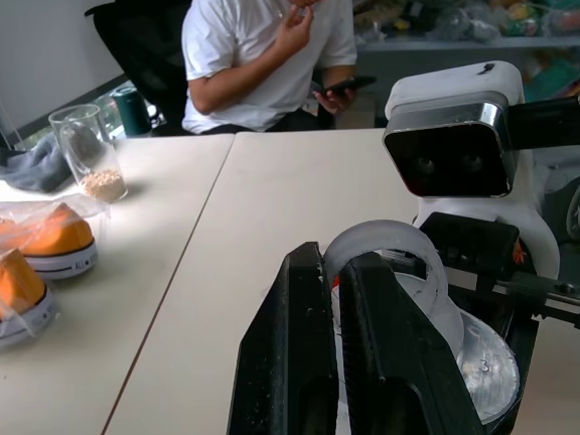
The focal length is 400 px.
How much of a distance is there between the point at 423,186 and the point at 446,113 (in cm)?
3.4

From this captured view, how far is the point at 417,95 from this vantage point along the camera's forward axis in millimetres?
145

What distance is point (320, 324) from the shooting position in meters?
0.07

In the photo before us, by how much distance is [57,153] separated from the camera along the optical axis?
58.2cm

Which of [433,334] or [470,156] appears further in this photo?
[470,156]

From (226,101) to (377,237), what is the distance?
1.00 metres

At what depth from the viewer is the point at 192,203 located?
0.52m

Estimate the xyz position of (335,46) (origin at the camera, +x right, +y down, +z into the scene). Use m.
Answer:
(0.134, -0.499, 1.162)

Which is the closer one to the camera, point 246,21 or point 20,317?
point 20,317

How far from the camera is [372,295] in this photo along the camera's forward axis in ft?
0.24

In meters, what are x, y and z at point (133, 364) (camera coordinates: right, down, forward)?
(-0.128, 0.120, 0.319)

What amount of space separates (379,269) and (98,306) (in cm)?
36.2

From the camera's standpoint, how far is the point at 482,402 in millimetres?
109

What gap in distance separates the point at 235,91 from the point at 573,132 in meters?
0.96

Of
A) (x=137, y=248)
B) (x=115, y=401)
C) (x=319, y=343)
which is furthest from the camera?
(x=137, y=248)

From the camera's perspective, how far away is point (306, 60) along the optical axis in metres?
1.10

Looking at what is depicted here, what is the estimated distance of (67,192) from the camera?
55.7cm

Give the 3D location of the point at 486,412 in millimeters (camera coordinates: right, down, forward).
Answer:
(55, 54, 107)

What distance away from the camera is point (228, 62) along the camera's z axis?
99.0 centimetres

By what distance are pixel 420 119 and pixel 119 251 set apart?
1.284 ft

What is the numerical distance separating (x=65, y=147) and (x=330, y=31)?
868 mm

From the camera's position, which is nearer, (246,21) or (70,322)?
(70,322)

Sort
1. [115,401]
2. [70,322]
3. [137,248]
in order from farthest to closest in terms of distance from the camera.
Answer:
[137,248] → [70,322] → [115,401]
